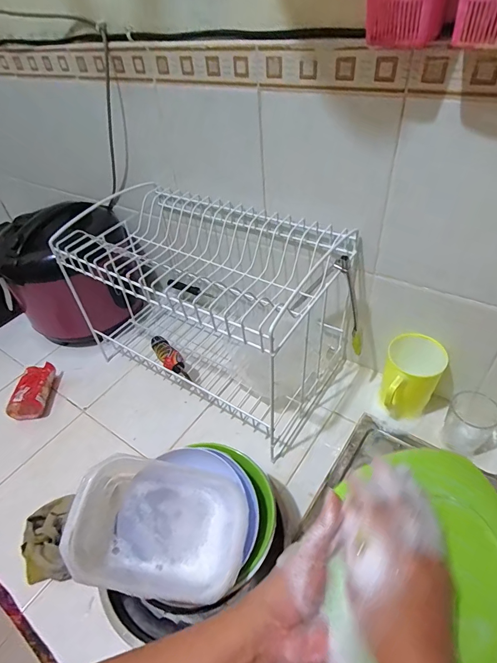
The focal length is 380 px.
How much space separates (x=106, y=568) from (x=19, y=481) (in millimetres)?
325

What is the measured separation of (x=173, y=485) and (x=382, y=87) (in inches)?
20.96

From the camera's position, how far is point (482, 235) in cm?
49.2

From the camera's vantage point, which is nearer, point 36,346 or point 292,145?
point 292,145

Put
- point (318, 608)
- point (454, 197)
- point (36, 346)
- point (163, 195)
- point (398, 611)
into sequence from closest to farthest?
point (398, 611)
point (318, 608)
point (454, 197)
point (163, 195)
point (36, 346)

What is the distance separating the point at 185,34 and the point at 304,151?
226mm

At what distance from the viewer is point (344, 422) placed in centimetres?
67.1

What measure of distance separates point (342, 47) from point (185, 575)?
24.44 inches

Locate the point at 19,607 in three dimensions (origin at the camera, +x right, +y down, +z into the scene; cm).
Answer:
(-30.6, 36.9, 51.5)

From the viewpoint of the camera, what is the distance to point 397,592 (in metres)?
0.277

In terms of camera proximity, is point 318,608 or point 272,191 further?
point 272,191

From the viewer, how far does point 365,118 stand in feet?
1.530

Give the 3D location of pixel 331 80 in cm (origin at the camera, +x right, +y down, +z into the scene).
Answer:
(9.9, -30.0, 45.6)

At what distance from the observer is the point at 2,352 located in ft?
2.711

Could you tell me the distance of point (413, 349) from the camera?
635 millimetres

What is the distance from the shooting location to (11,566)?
0.545m

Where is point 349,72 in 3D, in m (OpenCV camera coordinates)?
(0.116, -0.298, 0.439)

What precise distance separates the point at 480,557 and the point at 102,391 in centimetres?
66.0

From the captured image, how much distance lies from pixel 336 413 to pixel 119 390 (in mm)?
427

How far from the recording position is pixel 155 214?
0.719 m

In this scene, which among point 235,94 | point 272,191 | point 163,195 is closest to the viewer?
point 235,94

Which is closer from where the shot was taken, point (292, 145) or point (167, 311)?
point (292, 145)

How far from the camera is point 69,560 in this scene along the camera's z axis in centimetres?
39.0
